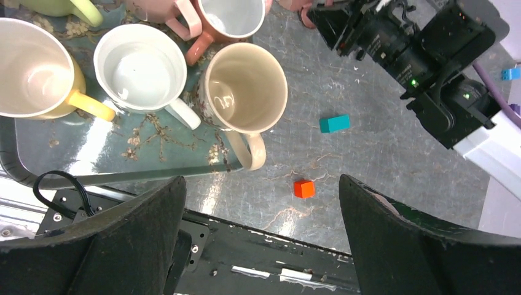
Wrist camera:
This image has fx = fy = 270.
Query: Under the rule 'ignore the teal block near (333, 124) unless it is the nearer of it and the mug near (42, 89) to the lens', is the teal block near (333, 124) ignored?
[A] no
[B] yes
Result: [B] yes
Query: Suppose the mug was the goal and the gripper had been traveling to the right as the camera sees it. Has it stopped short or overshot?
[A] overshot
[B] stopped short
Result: [A] overshot
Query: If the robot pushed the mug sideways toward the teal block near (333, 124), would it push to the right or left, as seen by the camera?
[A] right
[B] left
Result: [A] right
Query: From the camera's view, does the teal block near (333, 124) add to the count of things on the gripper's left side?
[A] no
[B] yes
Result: [A] no
